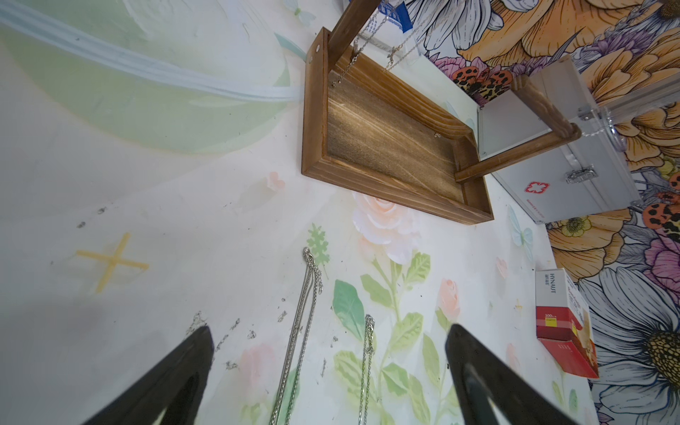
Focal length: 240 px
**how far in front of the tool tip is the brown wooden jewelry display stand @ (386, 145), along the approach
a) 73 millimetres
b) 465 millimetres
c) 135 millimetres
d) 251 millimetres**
d) 251 millimetres

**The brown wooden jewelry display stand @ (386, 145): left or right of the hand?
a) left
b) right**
b) right

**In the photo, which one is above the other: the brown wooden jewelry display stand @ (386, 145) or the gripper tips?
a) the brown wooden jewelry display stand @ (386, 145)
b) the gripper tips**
a) the brown wooden jewelry display stand @ (386, 145)

